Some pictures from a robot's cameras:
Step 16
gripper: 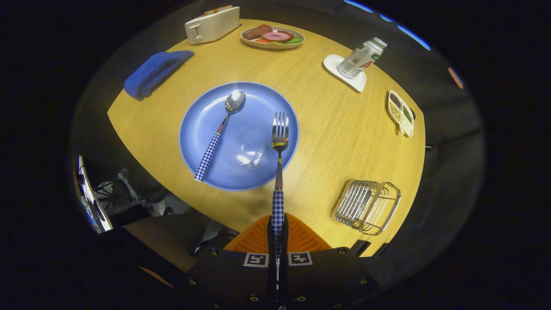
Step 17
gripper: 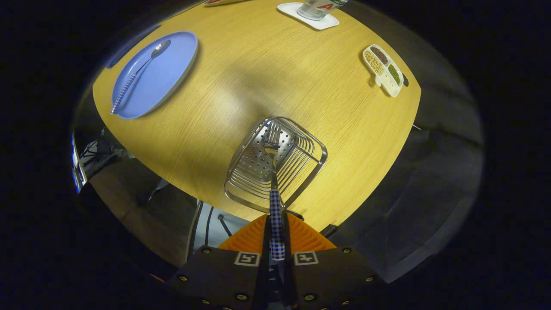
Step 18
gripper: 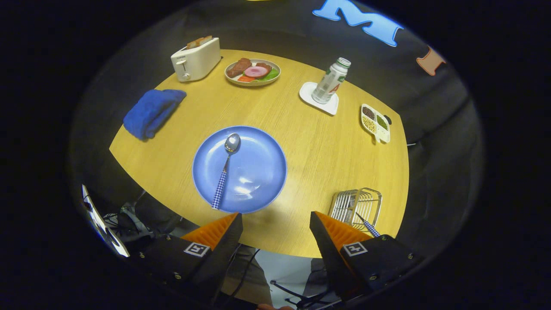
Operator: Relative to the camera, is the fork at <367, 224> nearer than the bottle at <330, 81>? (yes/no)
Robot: Yes
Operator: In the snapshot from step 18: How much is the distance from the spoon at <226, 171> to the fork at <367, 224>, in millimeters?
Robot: 329
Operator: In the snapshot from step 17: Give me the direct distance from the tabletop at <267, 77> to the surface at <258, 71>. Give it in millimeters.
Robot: 19
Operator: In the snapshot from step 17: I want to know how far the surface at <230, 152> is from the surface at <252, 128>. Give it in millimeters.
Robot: 57
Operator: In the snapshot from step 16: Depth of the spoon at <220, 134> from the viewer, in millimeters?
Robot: 215
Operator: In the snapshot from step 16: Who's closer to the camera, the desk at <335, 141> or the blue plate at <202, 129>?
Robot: blue plate
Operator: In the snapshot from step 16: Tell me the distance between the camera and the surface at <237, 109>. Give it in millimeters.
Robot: 228
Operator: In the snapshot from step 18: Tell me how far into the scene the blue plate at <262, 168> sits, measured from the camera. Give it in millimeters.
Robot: 305
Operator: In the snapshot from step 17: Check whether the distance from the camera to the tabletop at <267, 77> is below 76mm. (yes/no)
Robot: No
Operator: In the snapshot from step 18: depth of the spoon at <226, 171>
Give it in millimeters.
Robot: 280
